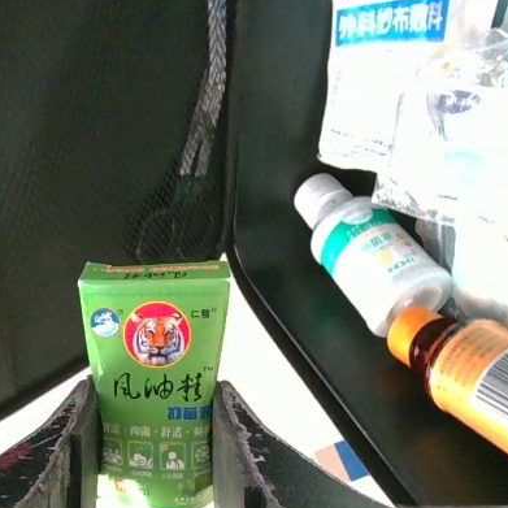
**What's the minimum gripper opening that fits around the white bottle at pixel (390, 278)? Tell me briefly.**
0.040 m, roughly.

